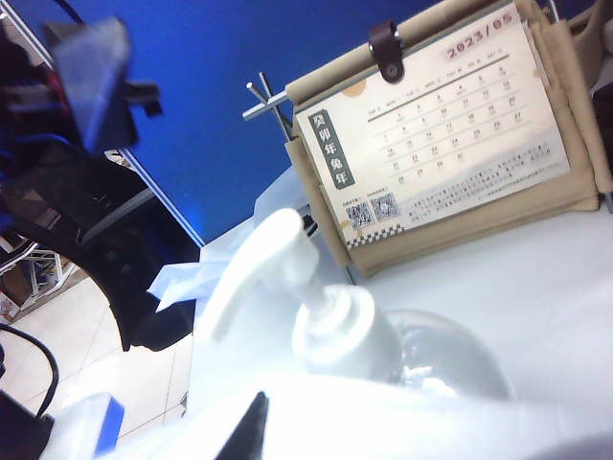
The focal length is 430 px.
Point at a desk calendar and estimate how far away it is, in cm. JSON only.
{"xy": [418, 150], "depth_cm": 30.7}
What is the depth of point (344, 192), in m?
0.335
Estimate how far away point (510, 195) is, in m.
0.296
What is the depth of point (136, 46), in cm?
46.4
